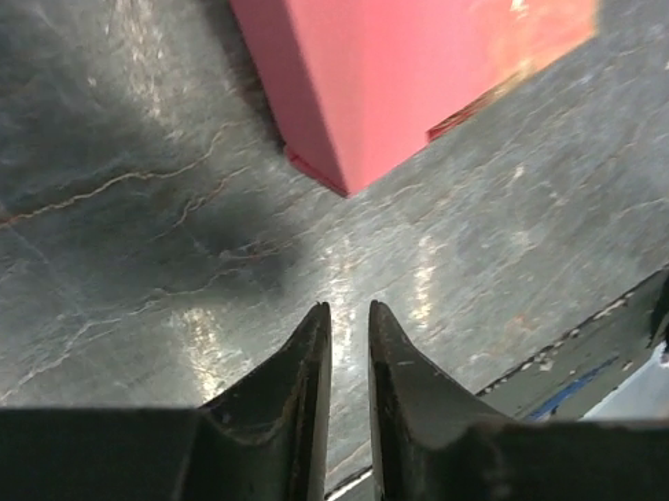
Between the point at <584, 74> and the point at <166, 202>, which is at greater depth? the point at <584, 74>
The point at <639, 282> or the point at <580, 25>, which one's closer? the point at <580, 25>
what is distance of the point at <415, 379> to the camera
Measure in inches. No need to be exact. approx. 4 inches
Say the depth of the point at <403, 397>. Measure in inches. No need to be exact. approx. 3 inches
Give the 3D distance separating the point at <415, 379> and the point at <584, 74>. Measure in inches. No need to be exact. approx. 6 inches
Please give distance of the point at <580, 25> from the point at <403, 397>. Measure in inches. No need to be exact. approx. 4 inches
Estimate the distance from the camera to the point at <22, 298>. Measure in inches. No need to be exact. approx. 4 inches
